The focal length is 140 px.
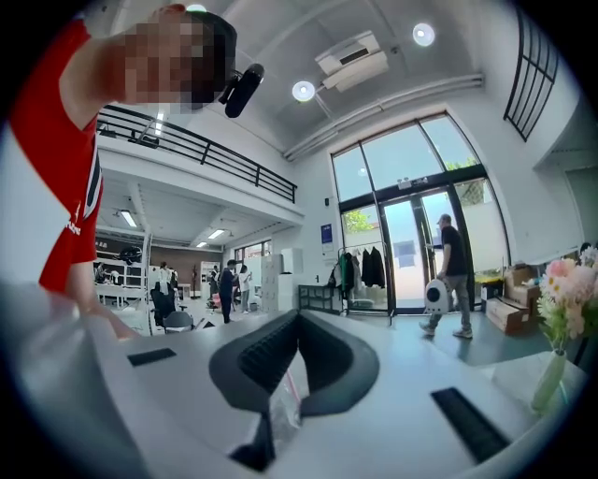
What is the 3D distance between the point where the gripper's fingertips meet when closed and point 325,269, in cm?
322.8

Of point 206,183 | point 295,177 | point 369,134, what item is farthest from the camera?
point 295,177

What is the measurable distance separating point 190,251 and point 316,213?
6.125 meters

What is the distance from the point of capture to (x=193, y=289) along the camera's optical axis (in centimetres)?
541.5

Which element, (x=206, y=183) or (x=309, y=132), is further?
(x=309, y=132)

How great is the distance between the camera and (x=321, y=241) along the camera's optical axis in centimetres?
339.1

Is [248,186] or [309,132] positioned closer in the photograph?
[248,186]

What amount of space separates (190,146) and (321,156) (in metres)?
3.383

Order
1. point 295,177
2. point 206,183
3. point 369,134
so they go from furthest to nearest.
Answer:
point 295,177, point 369,134, point 206,183

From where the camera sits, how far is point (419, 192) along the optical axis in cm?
235.7

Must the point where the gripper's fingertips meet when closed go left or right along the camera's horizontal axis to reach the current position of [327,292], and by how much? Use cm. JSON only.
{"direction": "right", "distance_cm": 58.6}

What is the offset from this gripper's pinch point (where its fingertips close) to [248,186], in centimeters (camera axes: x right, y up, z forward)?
(-111.4, 115.7, 265.0)

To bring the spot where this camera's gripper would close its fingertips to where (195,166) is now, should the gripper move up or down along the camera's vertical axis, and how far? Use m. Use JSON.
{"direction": "up", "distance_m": 1.336}

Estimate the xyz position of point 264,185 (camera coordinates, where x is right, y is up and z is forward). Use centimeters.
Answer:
(-95.8, 140.3, 350.4)

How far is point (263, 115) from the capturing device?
354.4cm

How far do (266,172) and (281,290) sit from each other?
3.163 m

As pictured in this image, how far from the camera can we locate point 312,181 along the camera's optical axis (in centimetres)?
386.8

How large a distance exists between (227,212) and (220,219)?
1.155 ft

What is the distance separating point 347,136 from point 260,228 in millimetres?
4004

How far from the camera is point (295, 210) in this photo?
365.3 cm

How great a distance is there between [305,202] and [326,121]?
2.897 metres

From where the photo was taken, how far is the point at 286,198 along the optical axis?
396.2 cm

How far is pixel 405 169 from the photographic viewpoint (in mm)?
2601

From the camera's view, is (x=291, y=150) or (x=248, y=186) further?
(x=291, y=150)

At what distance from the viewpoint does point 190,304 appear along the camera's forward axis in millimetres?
4243

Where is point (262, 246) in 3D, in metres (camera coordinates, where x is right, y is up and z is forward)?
(-1.500, -0.285, 5.256)

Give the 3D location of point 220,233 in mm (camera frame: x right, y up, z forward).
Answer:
(-2511, 176, 4047)
